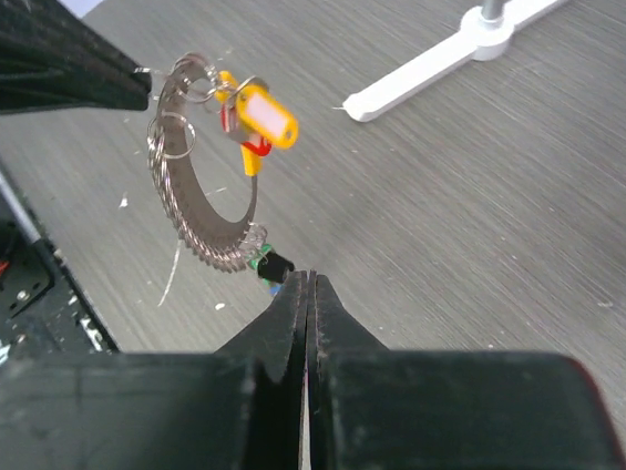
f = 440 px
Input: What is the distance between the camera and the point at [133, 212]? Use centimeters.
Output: Approx. 53.1 cm
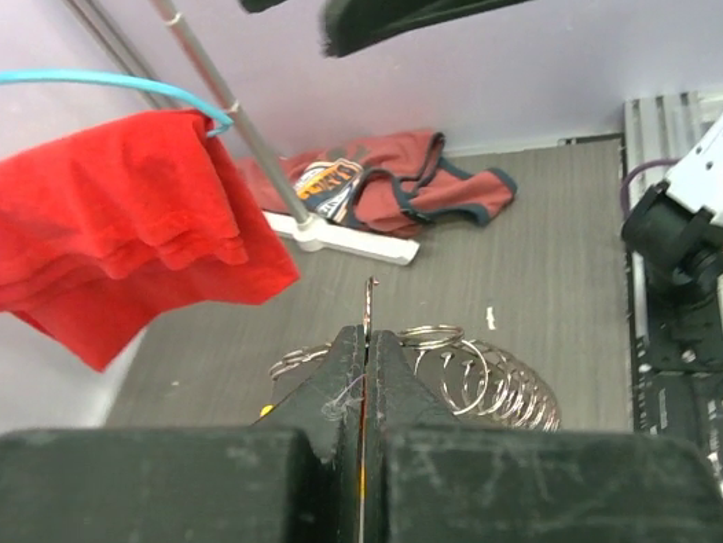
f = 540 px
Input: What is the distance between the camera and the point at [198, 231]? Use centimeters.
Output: Approx. 49.6 cm
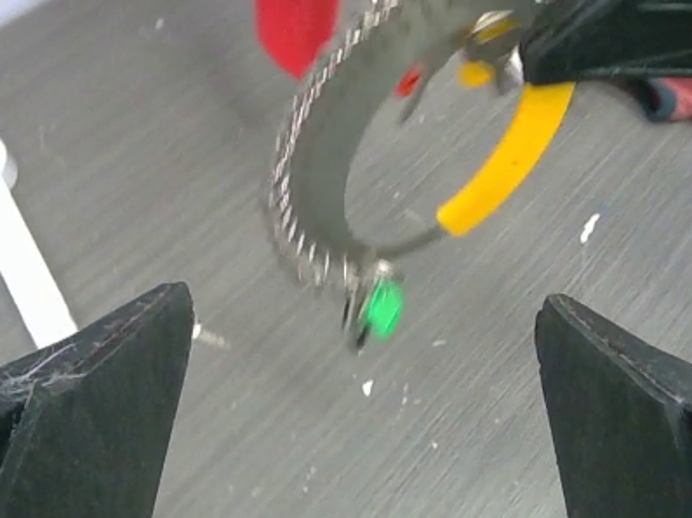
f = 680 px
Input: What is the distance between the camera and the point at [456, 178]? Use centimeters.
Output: Approx. 59.2 cm
